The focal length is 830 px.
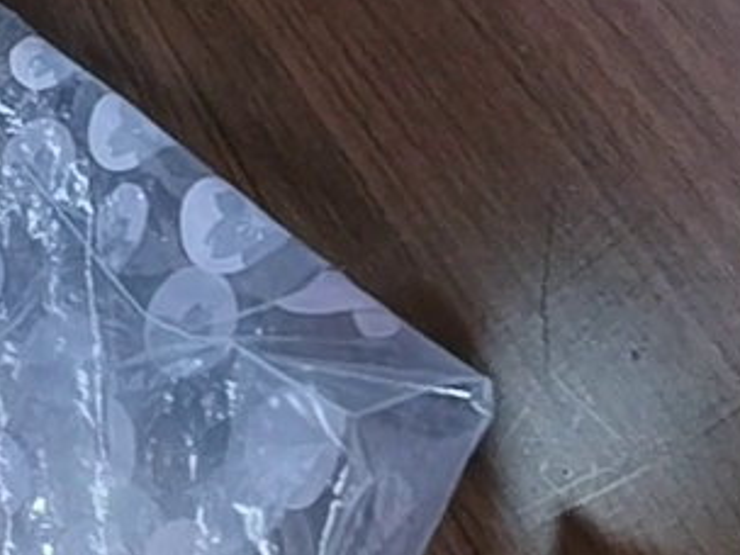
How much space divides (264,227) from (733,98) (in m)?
0.12

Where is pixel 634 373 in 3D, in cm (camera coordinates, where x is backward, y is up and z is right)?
(-19.2, -2.3, 6.4)

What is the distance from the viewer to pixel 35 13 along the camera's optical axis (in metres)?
0.23

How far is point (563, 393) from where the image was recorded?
0.635 ft

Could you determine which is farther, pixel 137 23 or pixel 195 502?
pixel 137 23

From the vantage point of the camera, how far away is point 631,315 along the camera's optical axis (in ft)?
0.64

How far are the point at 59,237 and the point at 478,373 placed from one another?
4.29 inches

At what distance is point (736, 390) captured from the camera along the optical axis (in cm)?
18.7

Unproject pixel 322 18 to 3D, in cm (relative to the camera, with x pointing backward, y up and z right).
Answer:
(-21.7, 7.0, -1.3)

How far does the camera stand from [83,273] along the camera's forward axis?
7.69 inches

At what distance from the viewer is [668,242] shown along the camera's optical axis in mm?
195

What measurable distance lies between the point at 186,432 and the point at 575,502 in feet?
0.31

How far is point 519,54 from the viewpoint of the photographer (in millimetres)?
208

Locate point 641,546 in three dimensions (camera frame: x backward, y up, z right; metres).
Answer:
(-0.185, -0.065, 0.066)

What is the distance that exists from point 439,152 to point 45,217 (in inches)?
4.01

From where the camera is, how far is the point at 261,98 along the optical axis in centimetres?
21.6

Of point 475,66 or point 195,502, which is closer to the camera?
point 195,502

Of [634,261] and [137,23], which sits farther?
[137,23]

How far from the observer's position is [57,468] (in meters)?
0.19

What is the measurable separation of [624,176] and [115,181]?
12.4 cm
